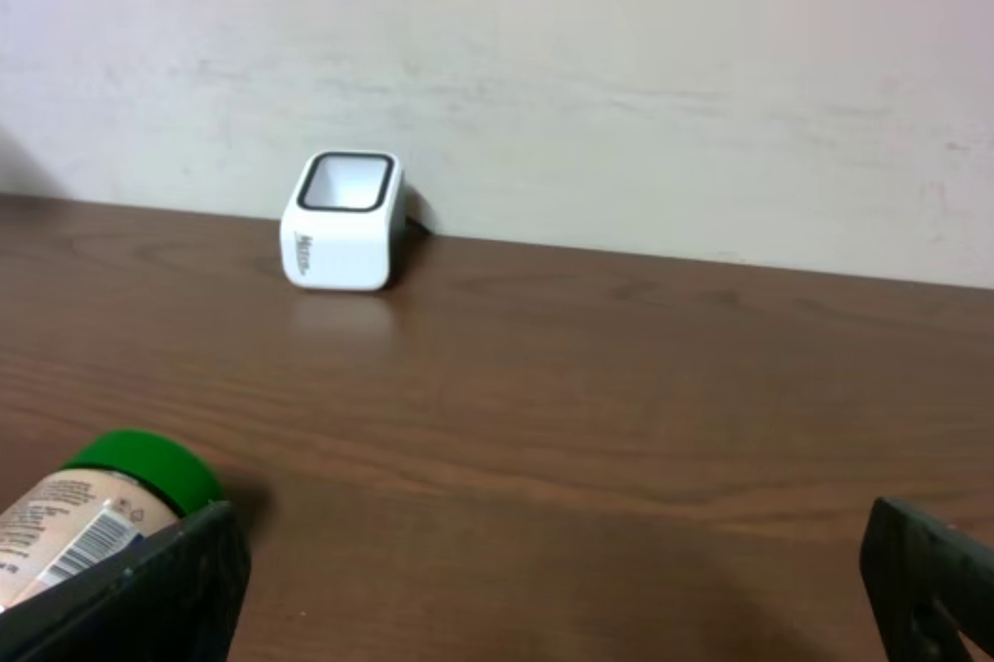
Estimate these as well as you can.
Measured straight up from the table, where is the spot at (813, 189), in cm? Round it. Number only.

8

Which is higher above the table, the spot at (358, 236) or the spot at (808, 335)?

spot at (358, 236)

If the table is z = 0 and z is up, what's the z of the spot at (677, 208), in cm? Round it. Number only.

5

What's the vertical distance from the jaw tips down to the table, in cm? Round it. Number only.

16

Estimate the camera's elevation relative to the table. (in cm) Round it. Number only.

24

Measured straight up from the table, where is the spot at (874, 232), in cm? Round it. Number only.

4

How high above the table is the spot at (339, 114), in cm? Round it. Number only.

11

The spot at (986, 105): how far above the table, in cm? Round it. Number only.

16

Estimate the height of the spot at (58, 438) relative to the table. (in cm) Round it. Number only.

0

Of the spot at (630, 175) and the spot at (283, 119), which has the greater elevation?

spot at (283, 119)

